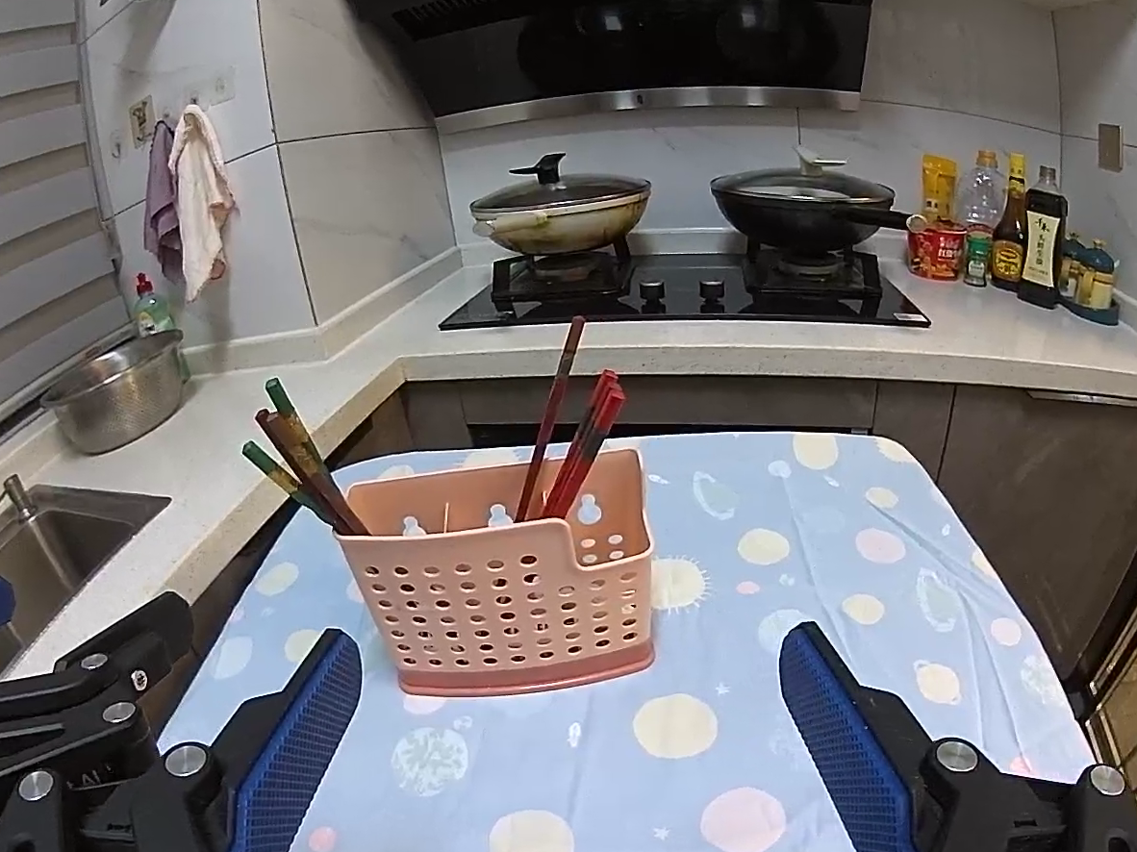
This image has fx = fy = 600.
With the gripper camera view in mind, would the pink basket near (474, 606) be wider than 30 centimetres? Return a boolean. False
To move the pink basket near (474, 606) onto the spot where the red chopstick near (566, 488) is, which way and how far in camera left/right, up/down and forward/back? Report lengths in centimeters. 5.6 centimetres to the right / 7.2 centimetres up / 3.6 centimetres back
